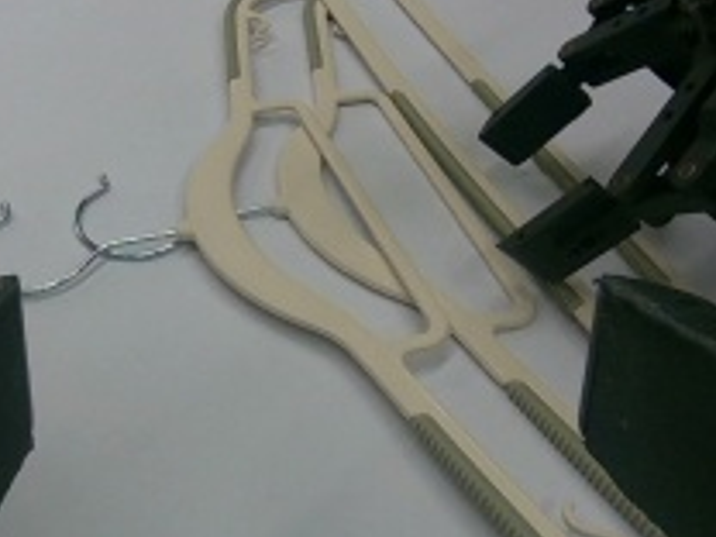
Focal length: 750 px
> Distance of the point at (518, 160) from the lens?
32.8 cm
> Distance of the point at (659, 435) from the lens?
9.0 cm
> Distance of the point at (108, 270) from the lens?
26.3 cm
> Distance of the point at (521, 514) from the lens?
21.3 cm
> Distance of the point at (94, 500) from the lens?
19.7 cm
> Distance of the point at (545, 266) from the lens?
27.8 cm
